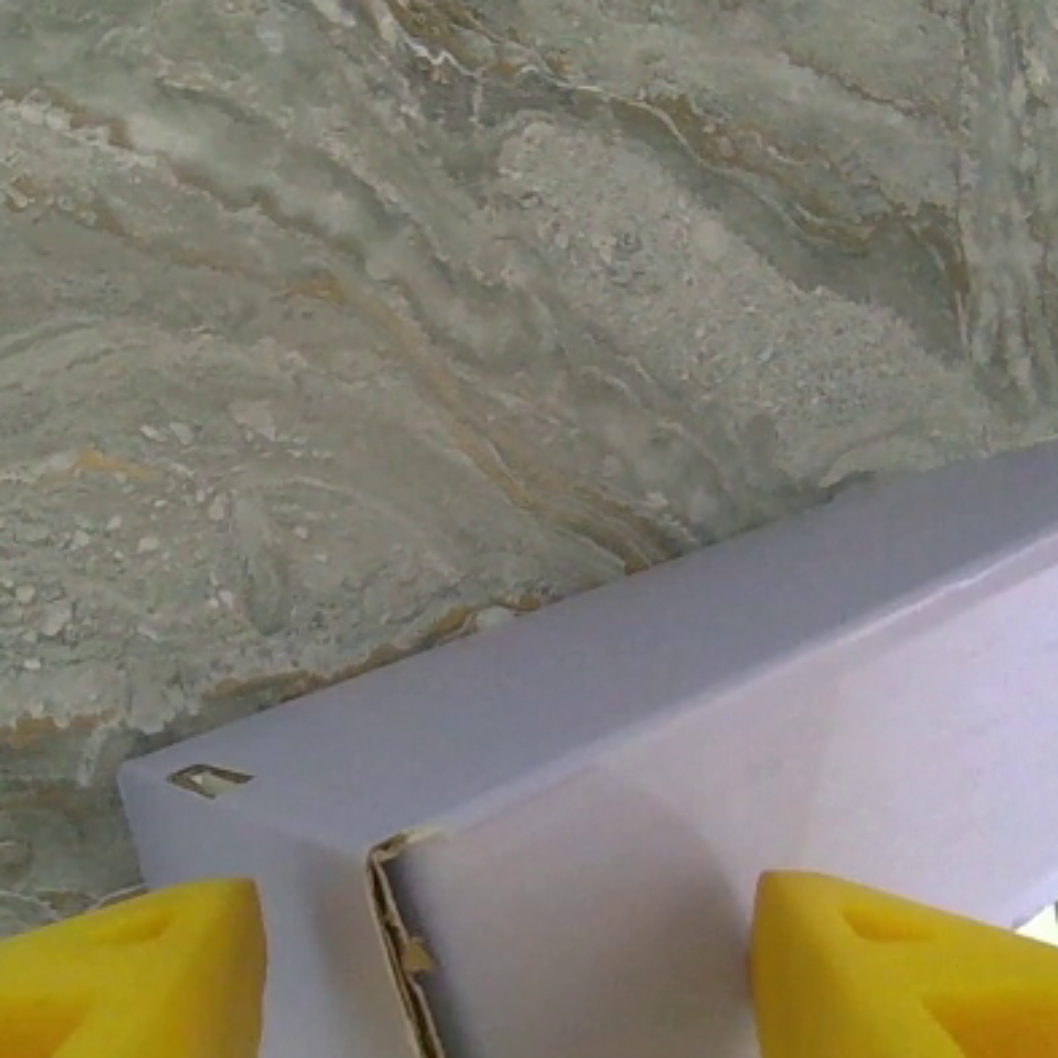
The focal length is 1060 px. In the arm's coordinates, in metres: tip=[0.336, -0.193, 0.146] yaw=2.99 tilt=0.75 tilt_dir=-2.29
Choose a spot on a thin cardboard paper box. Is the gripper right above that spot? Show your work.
Thin cardboard paper box: pixel (932, 687)
Where the gripper would land: (501, 937)
Offset right in the picture ≈ 0.055 m
Offset up in the picture ≈ 0.022 m
Picture right, in the arm's axes = (cos(yaw), sin(yaw)) = (cos(2.99), sin(2.99)) = (-0.989, 0.151)
Picture up, in the arm's axes = (-sin(yaw), cos(yaw)) = (-0.151, -0.989)
Move = offset right * picture right + offset up * picture up = 0.055 * (-0.989, 0.151) + 0.022 * (-0.151, -0.989) = (-0.058, -0.013) m
Goal = tip + move = (0.336, -0.193) + (-0.058, -0.013) = (0.278, -0.206) m
Length of the move = sqrt((-0.058)^2 + (-0.013)^2) = 0.059 m
Lined up (within 0.02 m)? 0.059 >= 0.02, so no
